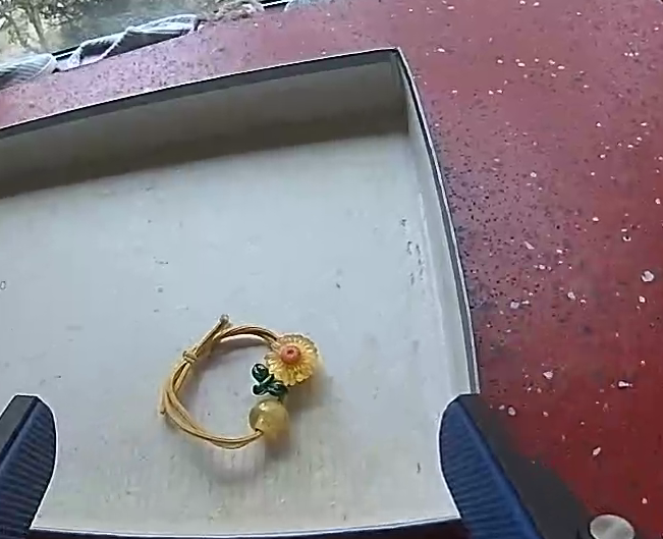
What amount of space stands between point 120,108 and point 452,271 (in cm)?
19.1

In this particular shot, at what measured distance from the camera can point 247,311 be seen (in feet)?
0.819

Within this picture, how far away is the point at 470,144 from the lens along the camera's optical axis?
0.289 m

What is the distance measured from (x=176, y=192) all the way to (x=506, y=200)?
0.508 feet

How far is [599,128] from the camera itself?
283mm

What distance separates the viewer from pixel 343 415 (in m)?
0.218

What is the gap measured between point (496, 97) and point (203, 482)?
0.751 ft

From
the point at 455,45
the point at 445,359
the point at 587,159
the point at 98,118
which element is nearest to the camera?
the point at 445,359

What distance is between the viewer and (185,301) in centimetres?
25.7

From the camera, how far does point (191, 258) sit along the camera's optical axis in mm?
270

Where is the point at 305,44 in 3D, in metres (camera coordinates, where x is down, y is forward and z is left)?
(-0.133, 0.356, 0.014)

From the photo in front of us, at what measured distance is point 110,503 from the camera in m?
0.207

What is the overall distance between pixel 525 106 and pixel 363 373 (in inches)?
6.44

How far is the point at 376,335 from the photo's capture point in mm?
235

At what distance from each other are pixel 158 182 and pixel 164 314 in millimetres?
80

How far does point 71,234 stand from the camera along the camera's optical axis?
0.291m

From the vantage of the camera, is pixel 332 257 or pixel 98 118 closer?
pixel 332 257

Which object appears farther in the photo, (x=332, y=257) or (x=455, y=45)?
(x=455, y=45)

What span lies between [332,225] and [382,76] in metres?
0.078

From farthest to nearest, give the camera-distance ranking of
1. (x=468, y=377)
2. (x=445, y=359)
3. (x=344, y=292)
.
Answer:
(x=344, y=292) → (x=445, y=359) → (x=468, y=377)

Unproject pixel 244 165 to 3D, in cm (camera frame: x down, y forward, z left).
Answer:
(-5.0, 30.0, 4.2)

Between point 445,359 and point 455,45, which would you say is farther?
point 455,45

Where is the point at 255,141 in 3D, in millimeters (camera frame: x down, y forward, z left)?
(-64, 305, 37)
